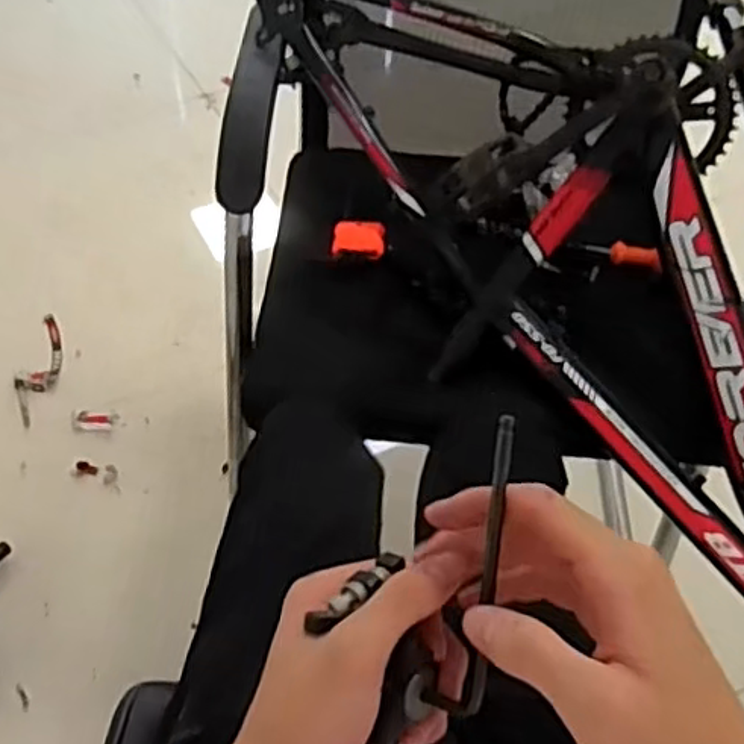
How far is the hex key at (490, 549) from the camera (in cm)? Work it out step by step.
Opposite edges: (500, 417), (463, 718)
True size parallel to the image plane ≈ 11.9 cm
Size in the image = sqrt((500 - 463)^2 + (718 - 417)^2) = 303 px
Focal length ≈ 870 px
Depth = focal length * true size / size in the image = 870 * 11.9 / 303 = 34.2 cm
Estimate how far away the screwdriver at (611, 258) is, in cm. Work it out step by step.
Opposite edges: (559, 253), (663, 265)
True size parallel to the image plane ≈ 11.6 cm
Size in the image = sqrt((663 - 559)^2 + (265 - 253)^2) = 105 px
Depth = focal length * true size / size in the image = 870 * 11.6 / 105 = 96.1 cm
